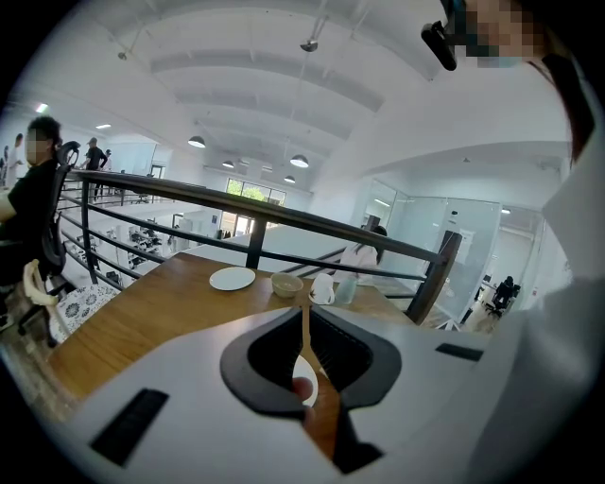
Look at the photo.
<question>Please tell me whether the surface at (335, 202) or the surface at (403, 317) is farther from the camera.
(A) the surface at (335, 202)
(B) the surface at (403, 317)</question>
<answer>(A)</answer>
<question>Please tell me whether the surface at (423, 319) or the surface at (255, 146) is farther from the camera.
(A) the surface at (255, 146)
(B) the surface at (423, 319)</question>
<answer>(A)</answer>
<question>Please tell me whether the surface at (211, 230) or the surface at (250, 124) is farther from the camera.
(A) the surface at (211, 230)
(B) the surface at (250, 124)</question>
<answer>(A)</answer>
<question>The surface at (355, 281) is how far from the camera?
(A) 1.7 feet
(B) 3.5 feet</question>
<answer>(A)</answer>
